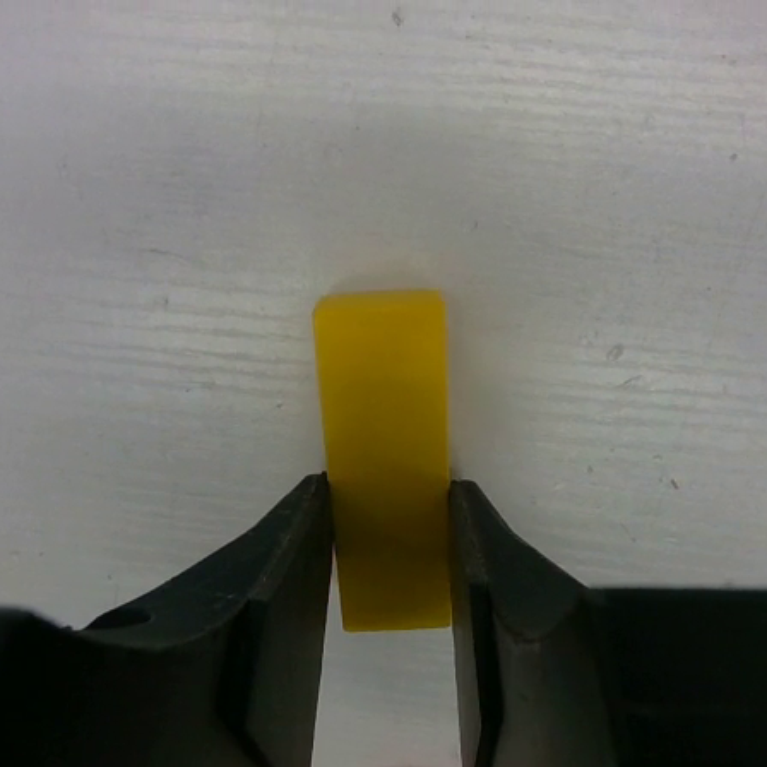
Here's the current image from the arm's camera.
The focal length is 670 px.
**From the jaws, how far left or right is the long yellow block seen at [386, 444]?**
Roughly 0.1 cm right for the long yellow block seen at [386, 444].

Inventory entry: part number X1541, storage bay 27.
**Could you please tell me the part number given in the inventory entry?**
The part number is X1541.

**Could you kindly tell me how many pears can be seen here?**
There are zero pears in view.

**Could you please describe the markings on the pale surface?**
Faint streaks and small dark specks

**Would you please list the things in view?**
A yellow block, two dark gripper fingers and a pale, streaked surface are in view.

